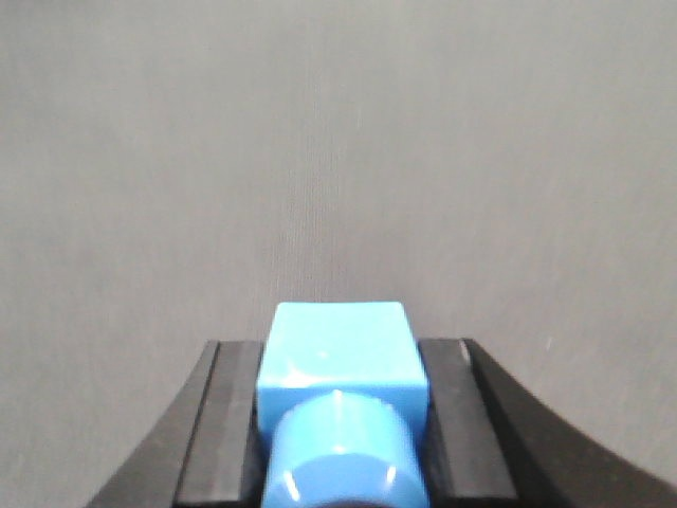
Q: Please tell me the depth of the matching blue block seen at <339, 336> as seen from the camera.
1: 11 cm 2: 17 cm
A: 1
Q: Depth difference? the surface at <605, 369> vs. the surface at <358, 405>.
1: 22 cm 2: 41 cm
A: 1
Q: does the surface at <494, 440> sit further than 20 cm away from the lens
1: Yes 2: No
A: 2
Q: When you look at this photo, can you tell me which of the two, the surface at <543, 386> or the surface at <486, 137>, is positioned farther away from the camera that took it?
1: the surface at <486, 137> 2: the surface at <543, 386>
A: 1
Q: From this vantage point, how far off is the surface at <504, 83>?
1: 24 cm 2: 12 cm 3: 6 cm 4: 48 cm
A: 4
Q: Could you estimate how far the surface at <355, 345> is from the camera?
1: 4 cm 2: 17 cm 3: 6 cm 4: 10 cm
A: 4
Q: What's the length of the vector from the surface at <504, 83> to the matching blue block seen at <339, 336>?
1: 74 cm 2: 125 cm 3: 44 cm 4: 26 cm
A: 3
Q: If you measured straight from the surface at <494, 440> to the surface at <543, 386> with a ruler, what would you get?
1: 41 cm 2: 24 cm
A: 2
